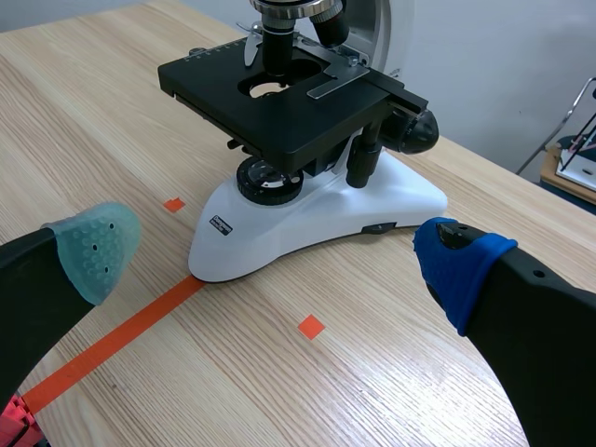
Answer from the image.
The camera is three hundred twenty-six millimetres above the table.
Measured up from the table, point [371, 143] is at one hundred thirty-six millimetres.
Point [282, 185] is eighty-nine millimetres above the table.
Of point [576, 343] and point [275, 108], point [275, 108] is lower.
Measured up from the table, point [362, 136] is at one hundred forty millimetres.
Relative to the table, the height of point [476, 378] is zero millimetres.
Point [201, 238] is forty-six millimetres above the table.
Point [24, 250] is two hundred fifty-seven millimetres above the table.
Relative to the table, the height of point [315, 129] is one hundred eighty-seven millimetres.
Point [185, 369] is zero millimetres above the table.
